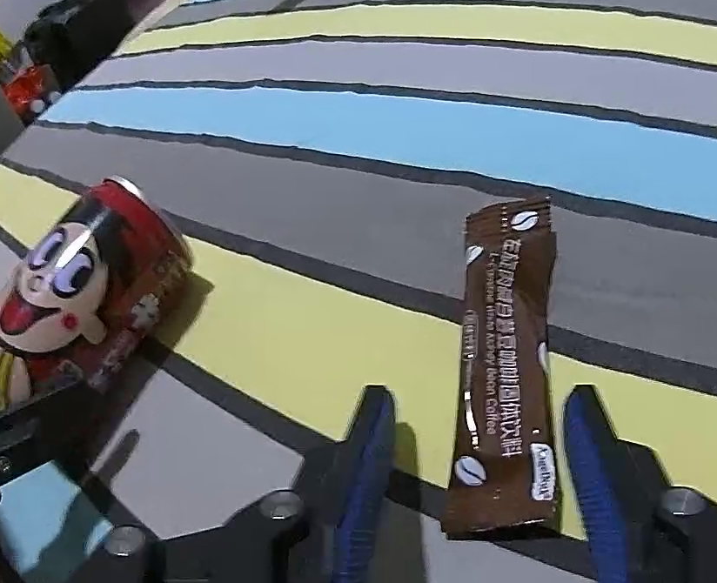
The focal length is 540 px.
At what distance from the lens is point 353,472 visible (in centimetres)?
9.0

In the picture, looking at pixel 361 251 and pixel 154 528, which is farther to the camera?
pixel 361 251

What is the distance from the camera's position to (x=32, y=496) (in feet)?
0.523

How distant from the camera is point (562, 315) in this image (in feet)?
0.451

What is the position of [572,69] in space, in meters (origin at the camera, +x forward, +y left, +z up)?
(0.208, -0.091, 0.099)

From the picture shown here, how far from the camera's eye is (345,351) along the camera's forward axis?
0.507 ft

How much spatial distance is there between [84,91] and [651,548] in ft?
1.709

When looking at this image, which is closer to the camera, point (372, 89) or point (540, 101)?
point (540, 101)

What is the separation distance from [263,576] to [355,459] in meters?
0.031

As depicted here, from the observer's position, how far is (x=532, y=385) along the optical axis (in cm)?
12.1

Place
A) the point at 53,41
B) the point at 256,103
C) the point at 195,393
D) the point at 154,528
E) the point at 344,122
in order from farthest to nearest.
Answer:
the point at 53,41, the point at 256,103, the point at 344,122, the point at 195,393, the point at 154,528

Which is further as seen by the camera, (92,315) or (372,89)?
(372,89)

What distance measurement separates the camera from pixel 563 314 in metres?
0.137

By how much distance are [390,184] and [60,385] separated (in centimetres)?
13.3

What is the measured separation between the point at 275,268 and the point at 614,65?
16.7cm

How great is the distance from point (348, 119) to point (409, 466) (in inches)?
6.38

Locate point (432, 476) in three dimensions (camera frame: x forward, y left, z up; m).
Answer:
(0.123, -0.016, -0.044)

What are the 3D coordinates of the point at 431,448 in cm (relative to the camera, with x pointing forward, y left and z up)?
(12.8, -1.7, -3.9)

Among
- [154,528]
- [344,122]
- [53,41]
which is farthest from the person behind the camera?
[53,41]

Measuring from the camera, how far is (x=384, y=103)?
0.768 ft

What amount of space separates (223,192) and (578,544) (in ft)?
0.636

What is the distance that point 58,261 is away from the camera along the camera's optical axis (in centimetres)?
15.5

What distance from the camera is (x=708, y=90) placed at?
0.174m
